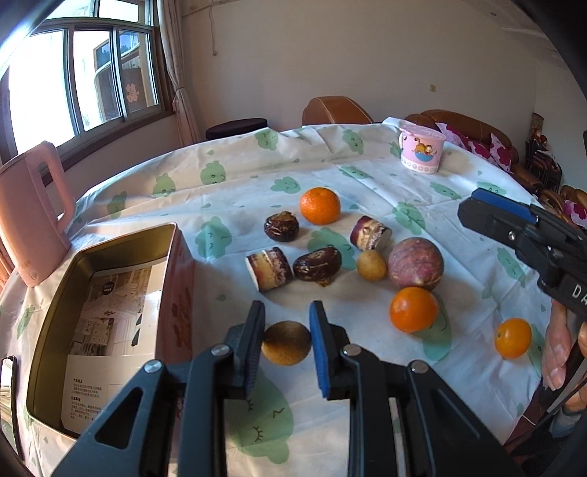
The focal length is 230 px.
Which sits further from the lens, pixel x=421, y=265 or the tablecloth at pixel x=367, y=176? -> tablecloth at pixel x=367, y=176
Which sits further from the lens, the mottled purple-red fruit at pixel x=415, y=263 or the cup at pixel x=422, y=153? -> cup
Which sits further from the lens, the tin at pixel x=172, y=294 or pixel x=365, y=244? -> pixel x=365, y=244
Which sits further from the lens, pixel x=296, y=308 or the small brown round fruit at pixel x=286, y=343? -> pixel x=296, y=308
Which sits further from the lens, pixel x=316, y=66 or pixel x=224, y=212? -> pixel x=316, y=66
